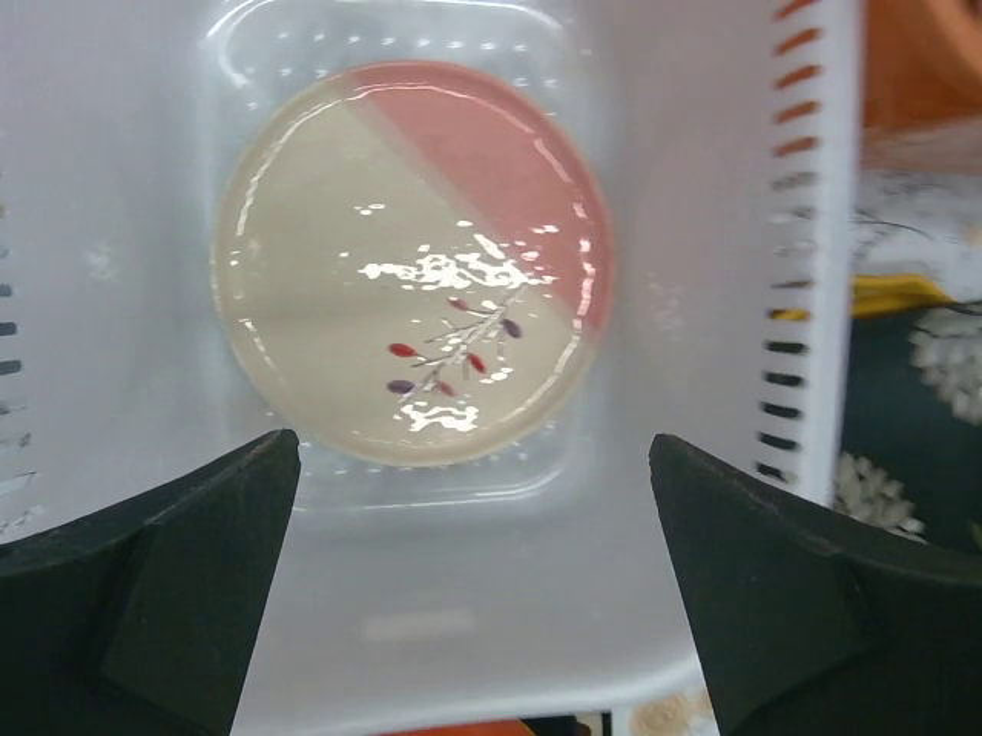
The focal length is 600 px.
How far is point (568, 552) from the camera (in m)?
0.303
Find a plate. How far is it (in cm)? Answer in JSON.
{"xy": [415, 252], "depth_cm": 32.1}
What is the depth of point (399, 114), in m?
0.313
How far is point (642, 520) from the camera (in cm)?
28.9
